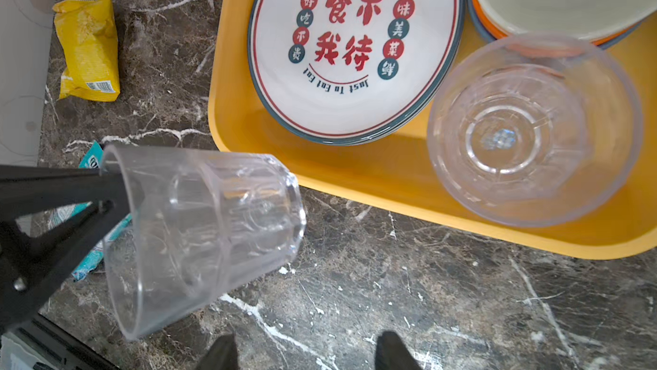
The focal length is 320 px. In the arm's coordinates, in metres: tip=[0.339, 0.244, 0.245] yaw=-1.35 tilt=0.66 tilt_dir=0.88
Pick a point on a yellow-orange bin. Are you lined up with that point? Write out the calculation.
Yellow-orange bin: pixel (369, 172)
Spot straight below the gripper: (408, 232)
Error right in the picture ≈ -0.033 m
Error up in the picture ≈ 0.054 m
Picture right, in the arm's axes = (cos(yaw), sin(yaw)) = (cos(-1.35), sin(-1.35)) = (0.219, -0.976)
Picture up, in the arm's axes = (-sin(yaw), cos(yaw)) = (0.976, 0.219)
Move = error right × picture right + error up × picture up = -0.033 × (0.219, -0.976) + 0.054 × (0.976, 0.219) = (0.045, 0.044) m
Goal = tip + move = (0.339, 0.244) + (0.045, 0.044) = (0.384, 0.288) m
Length of the move = √(0.045² + 0.044²) = 0.063 m
Lined up (within 0.02 m)? 0.063 ≥ 0.02, so no
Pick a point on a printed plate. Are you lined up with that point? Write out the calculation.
Printed plate: pixel (356, 23)
Spot straight below the gripper: (408, 232)
Error right in the picture ≈ -0.039 m
Error up in the picture ≈ 0.183 m
Picture right, in the arm's axes = (cos(yaw), sin(yaw)) = (cos(-1.35), sin(-1.35)) = (0.219, -0.976)
Picture up, in the arm's axes = (-sin(yaw), cos(yaw)) = (0.976, 0.219)
Move = error right × picture right + error up × picture up = -0.039 × (0.219, -0.976) + 0.183 × (0.976, 0.219) = (0.170, 0.078) m
Goal = tip + move = (0.339, 0.244) + (0.170, 0.078) = (0.509, 0.322) m
Length of the move = √(0.170² + 0.078²) = 0.187 m
Lined up (within 0.02 m)? 0.187 ≥ 0.02, so no
